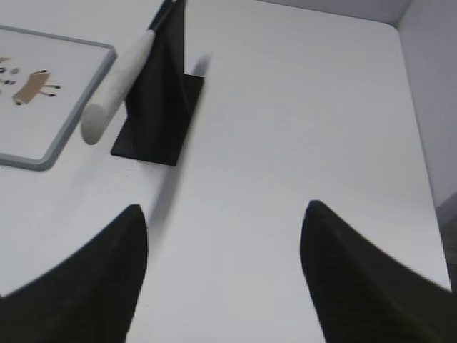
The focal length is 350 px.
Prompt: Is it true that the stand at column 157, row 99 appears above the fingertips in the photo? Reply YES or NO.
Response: YES.

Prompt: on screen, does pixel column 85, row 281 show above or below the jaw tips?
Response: Pixel column 85, row 281 appears below the jaw tips in the photo.

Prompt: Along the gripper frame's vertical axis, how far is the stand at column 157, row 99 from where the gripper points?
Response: Go 2.4 centimeters down.

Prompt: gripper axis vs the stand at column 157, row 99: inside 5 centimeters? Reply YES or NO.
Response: NO

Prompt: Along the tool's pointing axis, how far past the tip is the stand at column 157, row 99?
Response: Around 27.0 centimeters forward.

